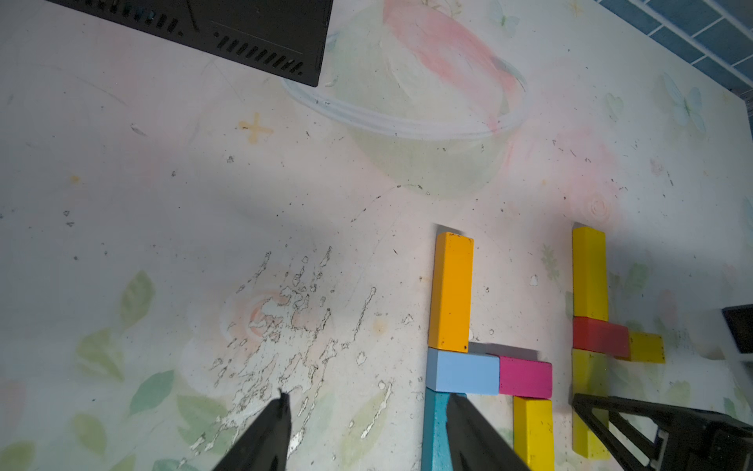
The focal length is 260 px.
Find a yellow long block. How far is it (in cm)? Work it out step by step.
Pixel: (453, 256)
Edges: (432, 290), (471, 293)
Size in the image = √((471 - 432)² + (293 - 290)²) = 39 px
Real size ≈ 3.2 cm
Distance from the camera = focal length · real size / size in the image = 260 · 3.2 / 39 = 21.3 cm
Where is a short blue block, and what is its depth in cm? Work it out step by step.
Pixel: (466, 373)
Edges: (426, 369), (499, 374)
Size in the image = √((499 - 426)² + (374 - 369)²) = 73 px
Real size ≈ 6.2 cm
Distance from the camera = focal length · real size / size in the image = 260 · 6.2 / 73 = 22.1 cm
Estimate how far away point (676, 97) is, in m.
0.411
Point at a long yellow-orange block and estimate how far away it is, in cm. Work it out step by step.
Pixel: (532, 411)
Edges: (513, 434), (552, 433)
Size in the image = √((552 - 513)² + (434 - 433)²) = 39 px
Real size ≈ 3.4 cm
Distance from the camera = focal length · real size / size in the image = 260 · 3.4 / 39 = 22.7 cm
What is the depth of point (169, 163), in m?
0.177
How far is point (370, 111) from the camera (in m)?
0.231
